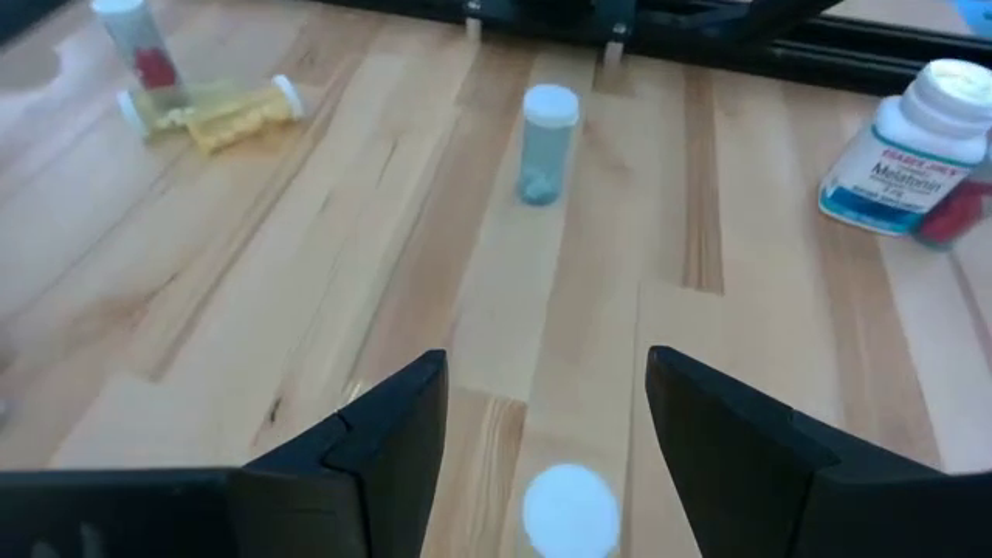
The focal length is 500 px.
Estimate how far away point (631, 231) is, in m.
0.28
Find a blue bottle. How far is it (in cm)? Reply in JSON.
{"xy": [549, 99], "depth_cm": 24.5}
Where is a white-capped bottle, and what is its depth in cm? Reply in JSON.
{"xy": [915, 152], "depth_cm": 24.7}
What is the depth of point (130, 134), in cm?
30.0
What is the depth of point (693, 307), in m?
0.25
